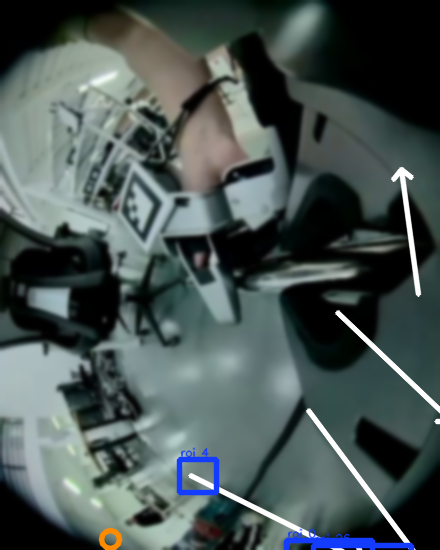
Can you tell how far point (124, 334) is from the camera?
That's 123.3 centimeters.
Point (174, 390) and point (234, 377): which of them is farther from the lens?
point (174, 390)
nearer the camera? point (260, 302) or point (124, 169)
I'd say point (260, 302).
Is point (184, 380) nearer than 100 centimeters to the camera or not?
yes
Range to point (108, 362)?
Estimated at 130.0 centimeters.
